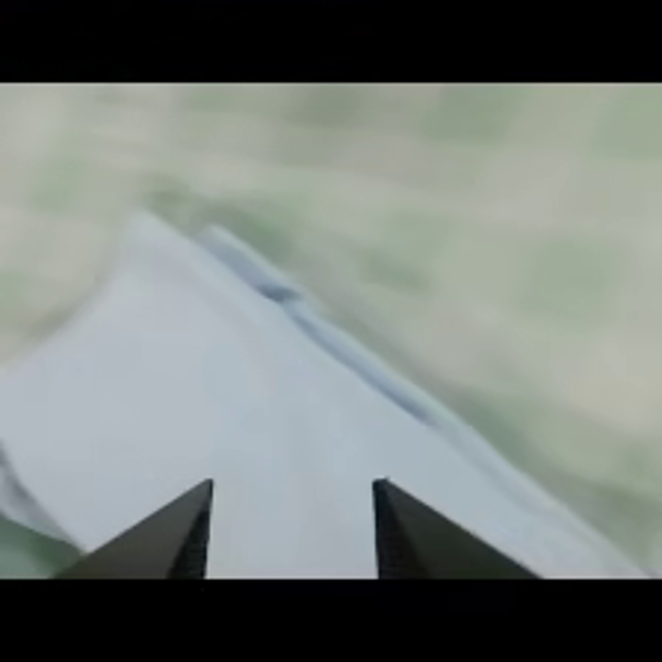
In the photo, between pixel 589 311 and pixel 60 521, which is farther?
pixel 60 521

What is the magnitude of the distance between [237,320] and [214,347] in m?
0.019

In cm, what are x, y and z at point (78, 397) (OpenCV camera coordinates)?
(-12.0, 1.6, 39.0)

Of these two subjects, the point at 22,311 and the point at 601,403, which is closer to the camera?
the point at 601,403

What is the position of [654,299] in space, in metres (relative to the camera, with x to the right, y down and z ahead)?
(0.152, -0.028, 0.281)

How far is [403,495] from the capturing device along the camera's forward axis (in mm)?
180

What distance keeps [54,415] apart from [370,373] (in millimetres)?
191

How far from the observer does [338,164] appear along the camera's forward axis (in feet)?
1.130

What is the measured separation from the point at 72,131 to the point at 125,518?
0.787 feet

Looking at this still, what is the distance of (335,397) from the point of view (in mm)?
329

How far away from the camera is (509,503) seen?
0.297 metres

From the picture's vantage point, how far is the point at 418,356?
1.038ft

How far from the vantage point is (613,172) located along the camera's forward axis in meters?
0.291

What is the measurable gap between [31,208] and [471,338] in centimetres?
28.5

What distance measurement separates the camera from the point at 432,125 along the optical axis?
1.070ft

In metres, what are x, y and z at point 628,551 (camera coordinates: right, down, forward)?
(0.140, 0.075, 0.280)

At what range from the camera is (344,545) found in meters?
0.322

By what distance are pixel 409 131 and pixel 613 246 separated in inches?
4.33

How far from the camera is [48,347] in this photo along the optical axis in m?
0.403

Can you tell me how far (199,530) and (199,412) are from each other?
189 mm
